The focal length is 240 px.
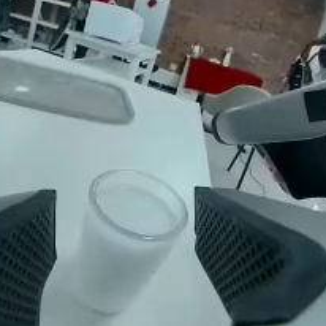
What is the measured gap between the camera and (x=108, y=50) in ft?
4.628

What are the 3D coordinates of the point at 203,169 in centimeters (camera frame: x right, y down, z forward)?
(6.1, 1.2, 37.7)

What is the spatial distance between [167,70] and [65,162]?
4.145m

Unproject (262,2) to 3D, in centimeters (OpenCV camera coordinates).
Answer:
(178.0, -253.4, 329.1)

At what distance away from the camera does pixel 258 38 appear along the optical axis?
3.601 m

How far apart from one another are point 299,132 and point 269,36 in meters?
4.349

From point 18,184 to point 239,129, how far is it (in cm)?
20.2

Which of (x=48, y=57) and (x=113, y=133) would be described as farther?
(x=48, y=57)

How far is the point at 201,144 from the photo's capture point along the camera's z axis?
46.3 centimetres

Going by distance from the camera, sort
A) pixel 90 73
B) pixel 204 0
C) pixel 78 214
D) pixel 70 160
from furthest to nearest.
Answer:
pixel 204 0 > pixel 90 73 > pixel 70 160 > pixel 78 214

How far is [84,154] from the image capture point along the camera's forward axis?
30.3 cm

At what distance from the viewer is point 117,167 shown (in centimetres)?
30.7

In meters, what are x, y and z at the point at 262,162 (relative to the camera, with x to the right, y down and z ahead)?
(1.032, 0.029, 2.552)

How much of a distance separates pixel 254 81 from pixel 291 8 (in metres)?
1.508

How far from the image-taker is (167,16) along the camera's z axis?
3.274 metres

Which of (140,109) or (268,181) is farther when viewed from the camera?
(268,181)

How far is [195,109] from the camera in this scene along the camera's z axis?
2.225 feet

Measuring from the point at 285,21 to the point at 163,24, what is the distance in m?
2.139

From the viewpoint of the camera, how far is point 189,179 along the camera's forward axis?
0.340 m

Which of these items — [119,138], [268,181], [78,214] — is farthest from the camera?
[268,181]

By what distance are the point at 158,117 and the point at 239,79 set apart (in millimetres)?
3494

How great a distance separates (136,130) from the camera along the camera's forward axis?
1.383 feet

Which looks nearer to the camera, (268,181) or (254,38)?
(268,181)
